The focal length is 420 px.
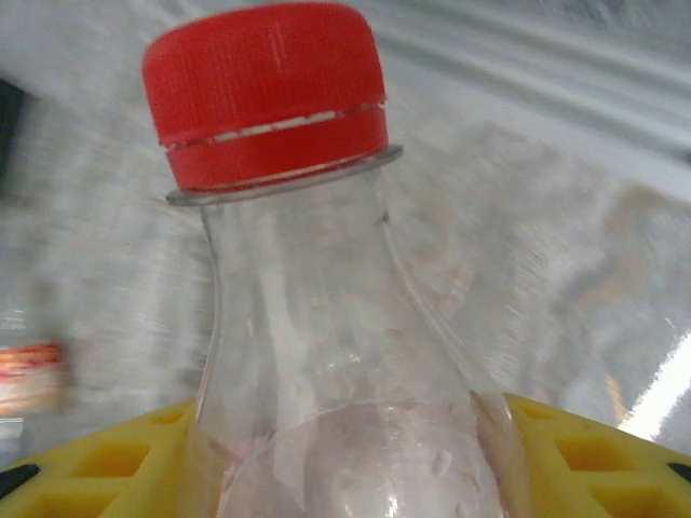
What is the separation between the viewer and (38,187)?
0.35 m

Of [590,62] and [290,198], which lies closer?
[290,198]

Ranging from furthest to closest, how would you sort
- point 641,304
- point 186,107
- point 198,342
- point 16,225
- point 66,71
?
point 16,225 > point 66,71 > point 198,342 > point 641,304 > point 186,107

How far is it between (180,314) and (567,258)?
0.25 m

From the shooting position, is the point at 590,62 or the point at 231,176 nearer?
the point at 231,176

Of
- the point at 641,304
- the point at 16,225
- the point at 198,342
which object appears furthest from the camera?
the point at 16,225

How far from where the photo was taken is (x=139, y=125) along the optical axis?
0.31 meters

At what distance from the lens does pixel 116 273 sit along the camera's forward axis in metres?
0.32

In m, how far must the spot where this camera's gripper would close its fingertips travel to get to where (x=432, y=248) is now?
0.16

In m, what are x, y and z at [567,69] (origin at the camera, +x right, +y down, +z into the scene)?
(0.113, -0.098, 0.215)

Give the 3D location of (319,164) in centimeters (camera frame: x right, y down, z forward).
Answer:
(-0.4, -1.4, 6.4)

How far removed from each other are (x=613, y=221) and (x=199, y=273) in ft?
0.83

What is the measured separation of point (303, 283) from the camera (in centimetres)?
7.1

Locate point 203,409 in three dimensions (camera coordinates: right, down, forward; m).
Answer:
(-0.028, 0.029, 0.081)

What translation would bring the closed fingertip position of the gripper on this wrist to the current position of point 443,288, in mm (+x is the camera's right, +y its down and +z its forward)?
(53, -19, 143)

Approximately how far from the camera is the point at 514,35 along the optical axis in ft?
0.73

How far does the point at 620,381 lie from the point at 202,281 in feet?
0.84

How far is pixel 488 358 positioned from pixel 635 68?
0.16 meters

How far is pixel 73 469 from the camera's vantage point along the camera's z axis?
66 mm

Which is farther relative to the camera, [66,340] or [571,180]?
[66,340]

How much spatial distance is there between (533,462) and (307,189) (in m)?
0.06

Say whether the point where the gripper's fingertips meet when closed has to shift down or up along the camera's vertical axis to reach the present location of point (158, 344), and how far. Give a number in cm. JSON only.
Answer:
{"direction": "down", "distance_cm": 2.8}

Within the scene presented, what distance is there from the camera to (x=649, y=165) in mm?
203

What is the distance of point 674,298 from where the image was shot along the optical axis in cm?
19.8

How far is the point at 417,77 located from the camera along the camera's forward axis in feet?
0.79

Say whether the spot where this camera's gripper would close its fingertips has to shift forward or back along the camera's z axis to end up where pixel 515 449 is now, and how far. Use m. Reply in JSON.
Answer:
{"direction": "back", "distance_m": 0.018}

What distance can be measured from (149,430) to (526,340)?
19.5 cm
